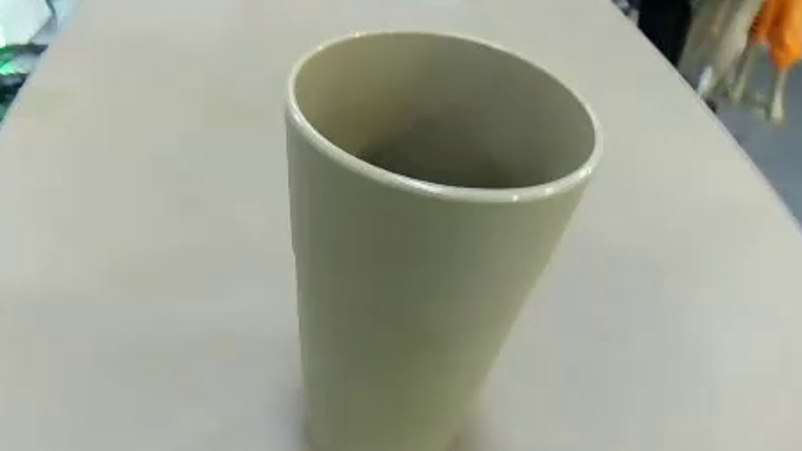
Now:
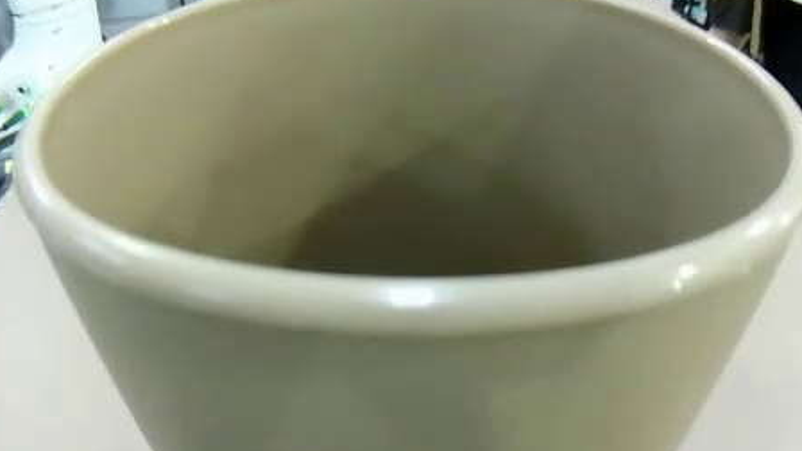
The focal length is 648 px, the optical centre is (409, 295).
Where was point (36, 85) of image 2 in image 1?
out of view
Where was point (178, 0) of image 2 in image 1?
out of view
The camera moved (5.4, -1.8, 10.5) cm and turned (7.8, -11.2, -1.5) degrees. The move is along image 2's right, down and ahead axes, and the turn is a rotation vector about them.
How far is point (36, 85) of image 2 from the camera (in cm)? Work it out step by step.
In image 1: out of view, so can't triangulate
Depth: about 66.2 cm
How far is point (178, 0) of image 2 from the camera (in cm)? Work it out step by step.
In image 1: out of view, so can't triangulate
Depth: about 357.0 cm
